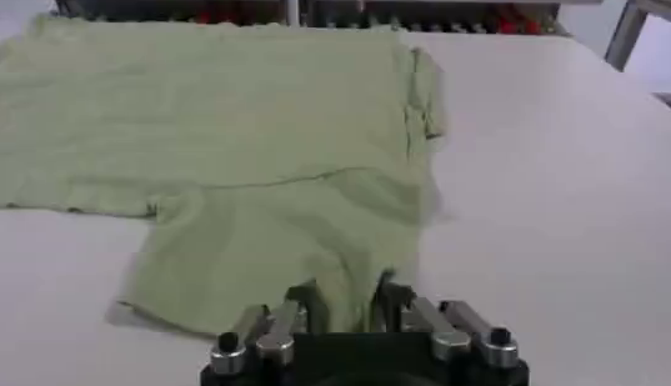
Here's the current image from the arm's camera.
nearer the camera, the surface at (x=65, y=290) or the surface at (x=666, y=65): surface at (x=65, y=290)
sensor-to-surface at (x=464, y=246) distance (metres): 0.30
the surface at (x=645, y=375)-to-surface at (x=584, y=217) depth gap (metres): 0.10
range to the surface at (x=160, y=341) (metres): 0.24
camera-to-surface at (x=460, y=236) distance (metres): 0.31
